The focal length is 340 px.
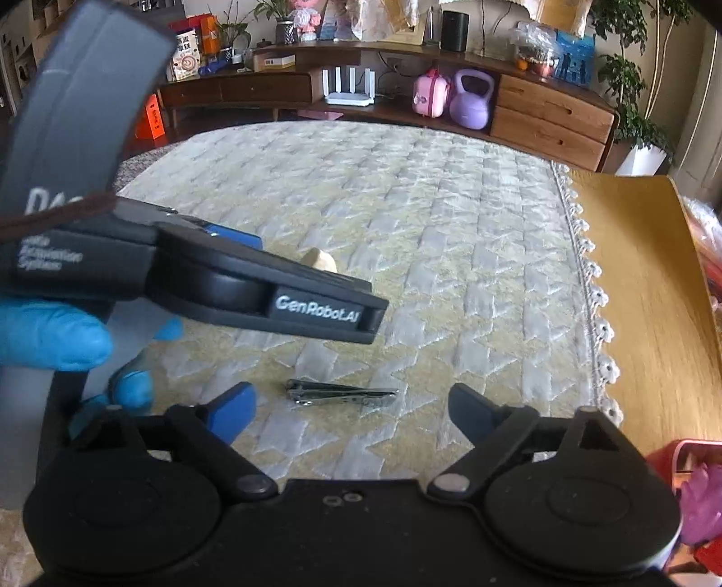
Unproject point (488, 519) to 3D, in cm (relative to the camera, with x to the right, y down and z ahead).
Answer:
(2.3, 3.6, 4.5)

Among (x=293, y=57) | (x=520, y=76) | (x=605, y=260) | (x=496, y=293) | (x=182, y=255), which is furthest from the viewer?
(x=293, y=57)

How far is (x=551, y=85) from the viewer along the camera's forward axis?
930mm

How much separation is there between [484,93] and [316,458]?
1.472 m

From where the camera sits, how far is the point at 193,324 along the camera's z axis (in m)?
0.205

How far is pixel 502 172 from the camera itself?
13.29 inches

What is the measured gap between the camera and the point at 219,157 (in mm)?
361

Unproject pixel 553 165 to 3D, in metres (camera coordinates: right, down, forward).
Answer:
(0.266, -0.191, 0.363)

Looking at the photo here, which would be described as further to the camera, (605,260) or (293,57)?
(293,57)

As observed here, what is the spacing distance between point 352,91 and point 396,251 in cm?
156.8

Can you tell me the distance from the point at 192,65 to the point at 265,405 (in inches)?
89.33

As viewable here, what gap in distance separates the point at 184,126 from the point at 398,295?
2.233 m

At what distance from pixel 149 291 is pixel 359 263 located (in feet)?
0.564

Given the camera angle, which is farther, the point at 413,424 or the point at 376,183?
the point at 376,183

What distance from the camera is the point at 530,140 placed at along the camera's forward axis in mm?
1117

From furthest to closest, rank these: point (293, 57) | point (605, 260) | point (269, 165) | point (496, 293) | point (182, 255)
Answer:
1. point (293, 57)
2. point (269, 165)
3. point (605, 260)
4. point (496, 293)
5. point (182, 255)

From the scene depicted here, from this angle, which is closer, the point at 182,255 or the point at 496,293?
the point at 182,255

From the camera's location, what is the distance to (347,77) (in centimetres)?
137.6

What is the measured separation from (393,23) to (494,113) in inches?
25.60

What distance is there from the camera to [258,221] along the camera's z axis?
0.273m

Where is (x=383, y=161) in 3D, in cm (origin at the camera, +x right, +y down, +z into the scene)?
(3.1, -15.9, 33.9)

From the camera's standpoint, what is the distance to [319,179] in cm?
31.5

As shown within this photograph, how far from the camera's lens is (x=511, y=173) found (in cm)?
33.9
